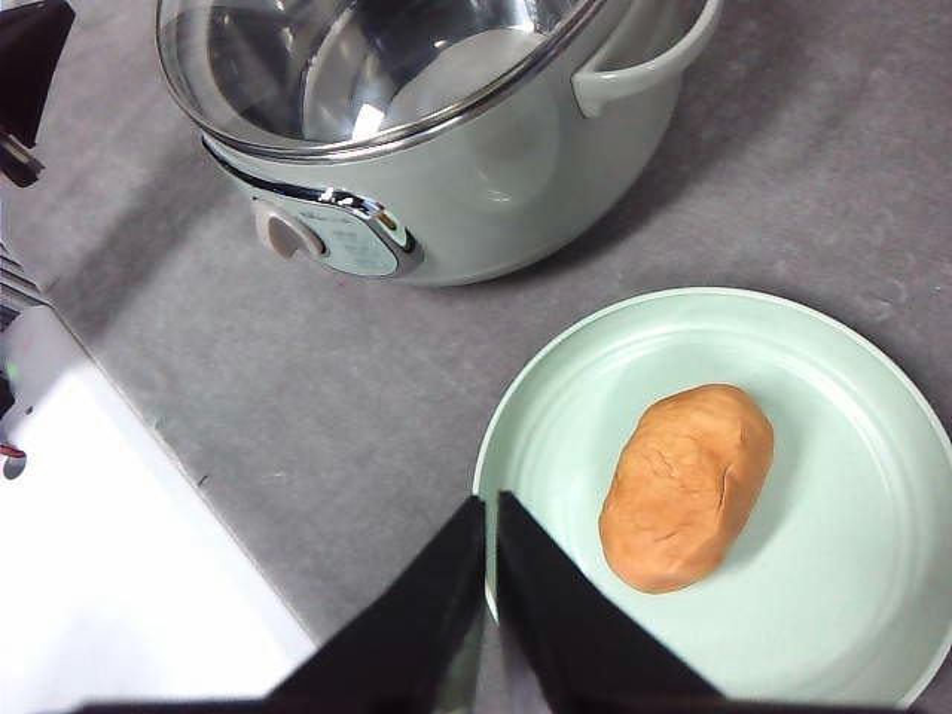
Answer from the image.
Measured along the camera's axes, the move that sends the steamer at (433,179) to where the plate at (848,565) is comes to 17.1 cm to the right, 15.9 cm down and 0.1 cm forward.
The direction the potato must move sideways to be horizontally centred in the image is left.
The steamer is the target; the vertical direction the potato needs to travel in the image is up.
